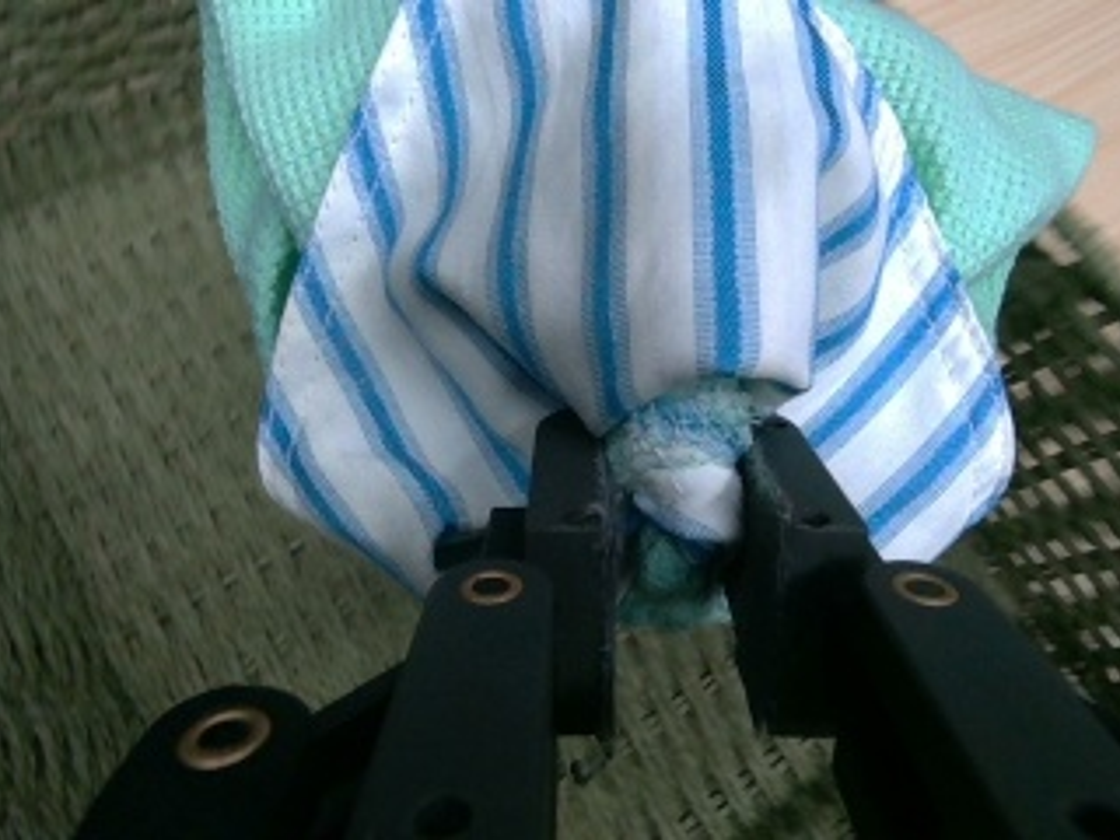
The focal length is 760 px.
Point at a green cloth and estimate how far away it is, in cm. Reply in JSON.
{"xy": [999, 148], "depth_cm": 11.3}
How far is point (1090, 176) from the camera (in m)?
0.318
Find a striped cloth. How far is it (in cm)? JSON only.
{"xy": [624, 229], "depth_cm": 8.6}
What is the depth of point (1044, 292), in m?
0.177
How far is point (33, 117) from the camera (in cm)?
27.5
